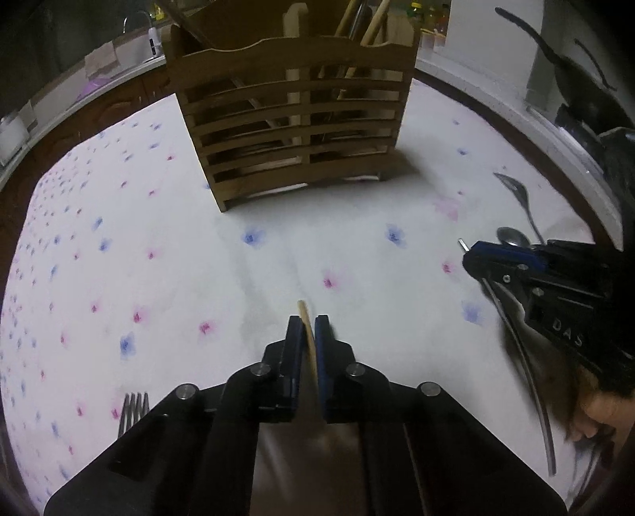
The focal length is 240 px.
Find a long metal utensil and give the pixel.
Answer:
(524, 357)

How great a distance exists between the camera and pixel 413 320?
0.13 metres

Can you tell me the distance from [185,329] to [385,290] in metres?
0.12

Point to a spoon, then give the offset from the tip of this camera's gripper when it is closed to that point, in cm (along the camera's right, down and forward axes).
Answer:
(514,236), offset (18.5, -5.7, 2.8)

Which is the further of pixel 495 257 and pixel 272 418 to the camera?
pixel 495 257

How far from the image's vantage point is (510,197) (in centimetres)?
18.7

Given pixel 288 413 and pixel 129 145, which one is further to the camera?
pixel 129 145

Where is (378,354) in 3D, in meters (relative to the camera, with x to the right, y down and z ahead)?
(0.038, 0.049, 0.118)

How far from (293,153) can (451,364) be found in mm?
163

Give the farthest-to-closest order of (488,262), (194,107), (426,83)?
(426,83) → (488,262) → (194,107)

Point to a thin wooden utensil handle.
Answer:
[309, 331]

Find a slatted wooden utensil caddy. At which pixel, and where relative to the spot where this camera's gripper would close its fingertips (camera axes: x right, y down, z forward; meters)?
(293, 127), offset (-0.007, -0.117, 0.005)

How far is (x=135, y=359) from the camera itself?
11.3cm

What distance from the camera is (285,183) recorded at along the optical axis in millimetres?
172

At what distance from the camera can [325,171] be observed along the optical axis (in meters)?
0.17

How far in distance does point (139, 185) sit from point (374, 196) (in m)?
0.22

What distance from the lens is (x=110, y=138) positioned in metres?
0.27

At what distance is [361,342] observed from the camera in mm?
122

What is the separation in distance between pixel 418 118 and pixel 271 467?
1.254ft

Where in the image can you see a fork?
(522, 194)

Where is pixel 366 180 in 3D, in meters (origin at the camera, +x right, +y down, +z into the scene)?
(0.049, -0.066, 0.189)

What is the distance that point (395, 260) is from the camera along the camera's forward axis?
149 millimetres
